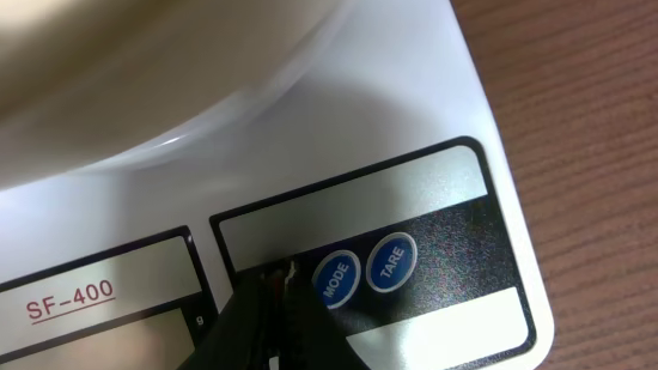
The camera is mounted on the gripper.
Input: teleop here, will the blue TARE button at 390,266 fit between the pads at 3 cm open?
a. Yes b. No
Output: a
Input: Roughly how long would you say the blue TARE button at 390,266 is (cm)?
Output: 1.5 cm
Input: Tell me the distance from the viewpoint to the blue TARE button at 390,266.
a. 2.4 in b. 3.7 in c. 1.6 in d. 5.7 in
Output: b
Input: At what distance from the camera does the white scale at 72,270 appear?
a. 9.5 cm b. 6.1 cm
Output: a
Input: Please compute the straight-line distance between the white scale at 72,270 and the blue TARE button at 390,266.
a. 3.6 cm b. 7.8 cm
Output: b
